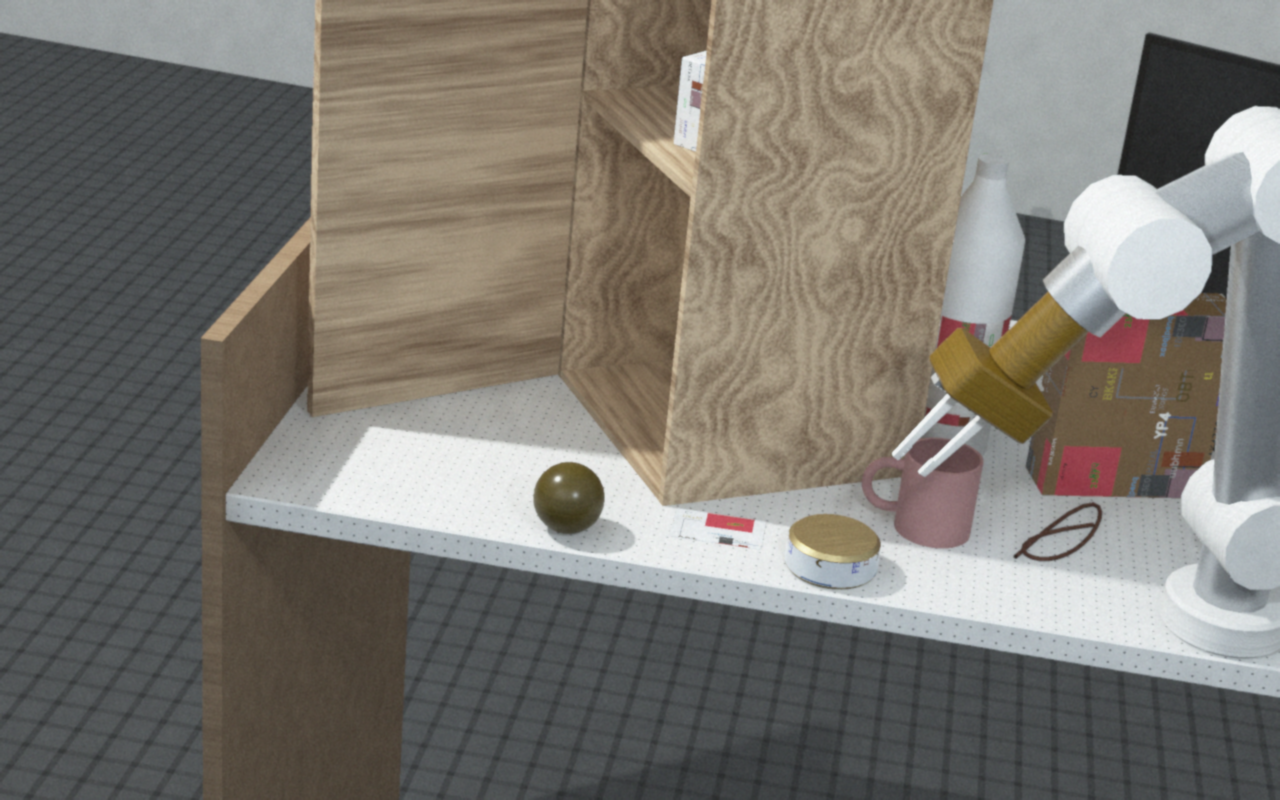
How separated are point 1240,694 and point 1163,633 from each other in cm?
177.9

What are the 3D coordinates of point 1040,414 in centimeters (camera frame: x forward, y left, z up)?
(169.4, -32.6, -1.2)

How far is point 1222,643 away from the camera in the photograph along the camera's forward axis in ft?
5.987

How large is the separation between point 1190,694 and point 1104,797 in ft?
1.222

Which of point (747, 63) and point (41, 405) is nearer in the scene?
point (747, 63)

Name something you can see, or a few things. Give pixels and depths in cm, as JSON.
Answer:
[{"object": "card", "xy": [718, 529], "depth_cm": 195.5}, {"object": "can", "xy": [832, 551], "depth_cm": 186.8}]

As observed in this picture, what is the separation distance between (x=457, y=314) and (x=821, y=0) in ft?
1.745

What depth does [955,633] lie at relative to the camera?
1864 millimetres

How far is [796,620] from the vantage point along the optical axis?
142.22 inches

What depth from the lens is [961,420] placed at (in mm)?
2106

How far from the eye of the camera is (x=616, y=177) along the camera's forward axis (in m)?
2.135

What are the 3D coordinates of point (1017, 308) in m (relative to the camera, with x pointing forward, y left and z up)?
(4.958, -0.900, 0.218)

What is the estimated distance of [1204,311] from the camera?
6.618 ft

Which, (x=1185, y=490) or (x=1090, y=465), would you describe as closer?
(x=1185, y=490)

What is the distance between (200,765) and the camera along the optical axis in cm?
309.8

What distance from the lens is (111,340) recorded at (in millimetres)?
4364

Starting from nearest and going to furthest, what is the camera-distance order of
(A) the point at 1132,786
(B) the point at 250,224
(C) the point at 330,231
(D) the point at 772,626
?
(C) the point at 330,231 → (A) the point at 1132,786 → (D) the point at 772,626 → (B) the point at 250,224

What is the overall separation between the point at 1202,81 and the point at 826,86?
524mm
